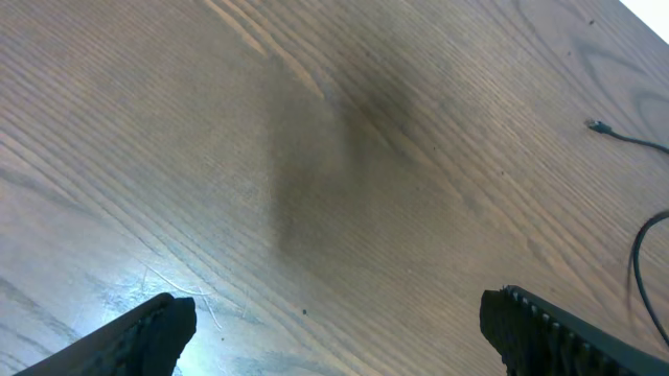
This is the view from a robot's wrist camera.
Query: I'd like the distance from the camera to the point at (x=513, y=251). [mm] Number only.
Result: 326
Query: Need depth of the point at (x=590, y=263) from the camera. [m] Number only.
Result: 0.346
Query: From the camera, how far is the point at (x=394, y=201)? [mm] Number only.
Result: 302
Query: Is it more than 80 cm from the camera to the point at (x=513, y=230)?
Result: nope
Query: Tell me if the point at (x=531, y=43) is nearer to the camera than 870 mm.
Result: yep
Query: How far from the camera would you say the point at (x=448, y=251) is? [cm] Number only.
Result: 30.9
